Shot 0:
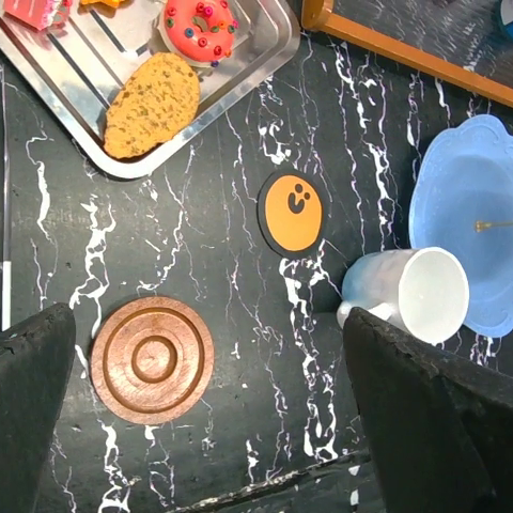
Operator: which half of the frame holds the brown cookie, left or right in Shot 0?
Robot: left
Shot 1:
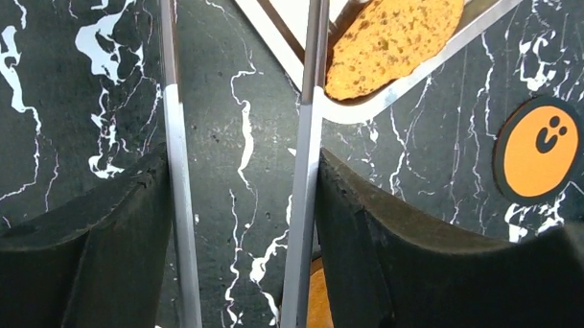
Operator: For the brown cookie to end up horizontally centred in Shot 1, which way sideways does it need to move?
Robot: left
